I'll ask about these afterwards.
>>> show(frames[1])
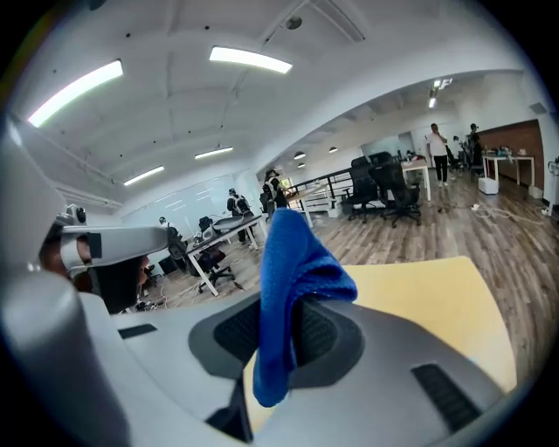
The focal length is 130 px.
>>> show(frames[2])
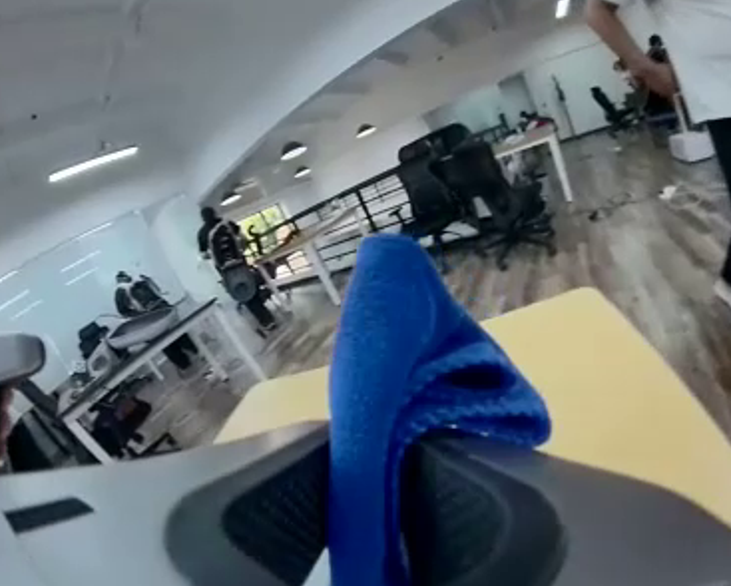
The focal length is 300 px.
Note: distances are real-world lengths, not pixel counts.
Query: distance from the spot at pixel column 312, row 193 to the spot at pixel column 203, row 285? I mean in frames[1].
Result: Just about 283 cm.
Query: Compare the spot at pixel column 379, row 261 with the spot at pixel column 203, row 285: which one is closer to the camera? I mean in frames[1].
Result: The spot at pixel column 379, row 261 is nearer the lens.
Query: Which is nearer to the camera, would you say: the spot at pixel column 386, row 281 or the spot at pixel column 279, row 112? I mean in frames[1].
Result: I'd say the spot at pixel column 386, row 281.
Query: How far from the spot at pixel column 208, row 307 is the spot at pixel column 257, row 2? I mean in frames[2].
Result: Just about 351 cm.
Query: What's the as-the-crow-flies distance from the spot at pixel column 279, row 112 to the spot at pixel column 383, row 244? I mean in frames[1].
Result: ~410 cm
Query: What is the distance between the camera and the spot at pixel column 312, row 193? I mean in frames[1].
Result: 278 cm.
